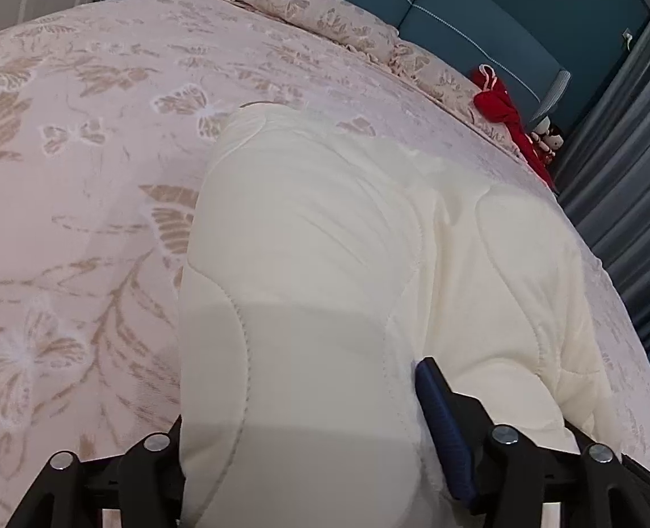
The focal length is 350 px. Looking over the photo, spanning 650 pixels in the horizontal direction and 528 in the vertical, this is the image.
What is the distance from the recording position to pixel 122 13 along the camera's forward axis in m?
0.474

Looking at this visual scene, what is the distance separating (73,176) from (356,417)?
0.247 metres

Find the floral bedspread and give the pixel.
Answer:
[15, 206]

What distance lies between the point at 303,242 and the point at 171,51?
0.502 meters

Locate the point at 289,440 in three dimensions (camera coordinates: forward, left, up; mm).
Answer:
(69, 8, -38)

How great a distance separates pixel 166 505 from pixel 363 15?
1462 millimetres

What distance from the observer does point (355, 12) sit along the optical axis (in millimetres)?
1080

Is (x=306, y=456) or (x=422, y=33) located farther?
(x=422, y=33)

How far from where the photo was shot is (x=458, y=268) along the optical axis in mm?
132

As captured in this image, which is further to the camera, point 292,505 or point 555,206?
point 555,206

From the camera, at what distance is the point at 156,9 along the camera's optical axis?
563mm

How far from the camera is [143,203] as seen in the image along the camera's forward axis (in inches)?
8.66

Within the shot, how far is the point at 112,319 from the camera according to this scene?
0.158m

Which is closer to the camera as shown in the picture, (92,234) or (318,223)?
(318,223)

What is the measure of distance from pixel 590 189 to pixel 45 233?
2198 millimetres

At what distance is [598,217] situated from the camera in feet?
4.781

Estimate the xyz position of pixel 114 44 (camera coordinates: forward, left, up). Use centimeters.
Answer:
(36.5, 30.3, 32.2)

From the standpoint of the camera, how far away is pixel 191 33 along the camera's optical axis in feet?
1.721
